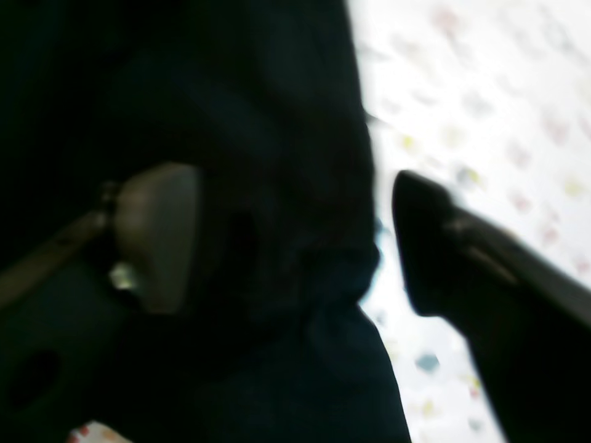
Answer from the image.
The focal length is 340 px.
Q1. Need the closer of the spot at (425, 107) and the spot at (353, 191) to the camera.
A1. The spot at (353, 191)

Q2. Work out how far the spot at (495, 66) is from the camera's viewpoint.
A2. 18.9 cm

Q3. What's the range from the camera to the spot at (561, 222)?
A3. 19.8 cm

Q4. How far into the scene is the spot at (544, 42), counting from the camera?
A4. 18.8 cm

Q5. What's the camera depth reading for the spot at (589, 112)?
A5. 19.2 cm

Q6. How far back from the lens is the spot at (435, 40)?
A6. 18.8 cm

